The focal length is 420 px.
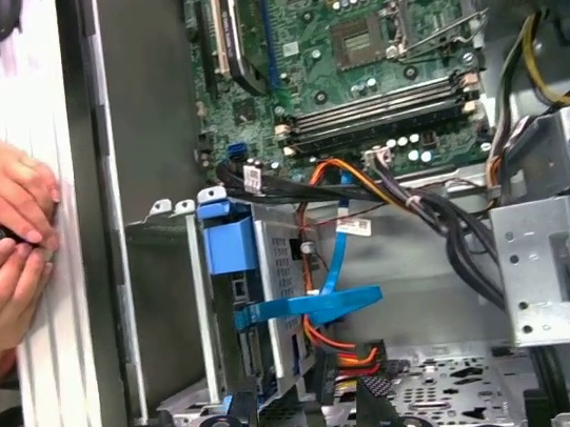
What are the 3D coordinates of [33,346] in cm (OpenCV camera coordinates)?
(-29.9, 15.8, 48.2)

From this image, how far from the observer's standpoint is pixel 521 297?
0.178m

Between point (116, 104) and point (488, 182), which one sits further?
point (488, 182)

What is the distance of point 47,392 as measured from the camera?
47.0 centimetres

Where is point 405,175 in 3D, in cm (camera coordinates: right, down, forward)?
(9.8, -3.1, 34.2)

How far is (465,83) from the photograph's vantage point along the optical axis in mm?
315

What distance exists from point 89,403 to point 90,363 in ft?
0.147

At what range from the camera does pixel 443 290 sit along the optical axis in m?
0.341

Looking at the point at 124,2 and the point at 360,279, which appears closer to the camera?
the point at 124,2

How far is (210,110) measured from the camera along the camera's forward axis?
1.330ft

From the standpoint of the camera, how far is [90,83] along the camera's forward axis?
254 mm

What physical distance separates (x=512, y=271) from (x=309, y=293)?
14.6 centimetres

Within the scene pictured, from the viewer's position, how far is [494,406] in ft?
0.715

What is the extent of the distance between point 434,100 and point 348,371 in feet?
0.730

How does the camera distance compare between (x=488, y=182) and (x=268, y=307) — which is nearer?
(x=268, y=307)

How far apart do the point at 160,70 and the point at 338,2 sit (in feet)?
0.534

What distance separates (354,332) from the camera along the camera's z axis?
363 millimetres

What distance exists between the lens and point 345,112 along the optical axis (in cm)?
35.6

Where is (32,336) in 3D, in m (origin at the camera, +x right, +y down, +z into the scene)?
(-0.301, 0.146, 0.483)

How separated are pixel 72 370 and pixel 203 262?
32.8 cm

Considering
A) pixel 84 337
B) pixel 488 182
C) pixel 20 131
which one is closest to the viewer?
pixel 488 182

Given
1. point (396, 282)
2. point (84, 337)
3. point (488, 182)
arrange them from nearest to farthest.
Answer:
1. point (488, 182)
2. point (396, 282)
3. point (84, 337)

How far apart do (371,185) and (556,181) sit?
0.117 m
